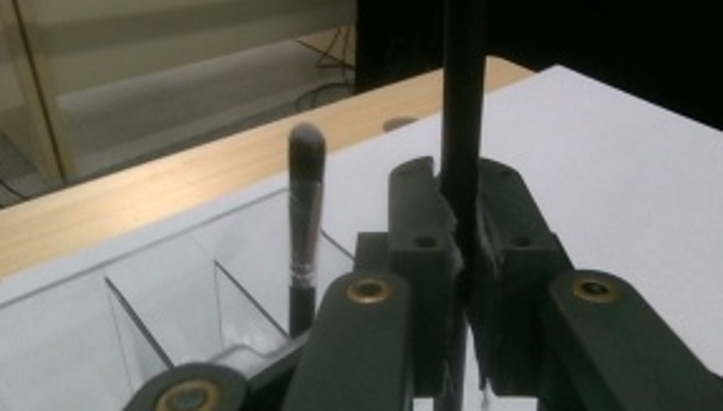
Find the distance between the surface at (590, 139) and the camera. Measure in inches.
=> Around 20.0 inches.
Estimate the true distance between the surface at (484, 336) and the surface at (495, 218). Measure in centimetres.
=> Around 1.8 centimetres.
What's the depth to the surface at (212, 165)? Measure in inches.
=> Around 18.3 inches.
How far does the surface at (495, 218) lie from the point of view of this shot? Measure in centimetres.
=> Around 8.4 centimetres.
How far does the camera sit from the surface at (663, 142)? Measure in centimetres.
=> Around 51.3 centimetres.
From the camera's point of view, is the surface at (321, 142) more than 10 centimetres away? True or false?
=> True.
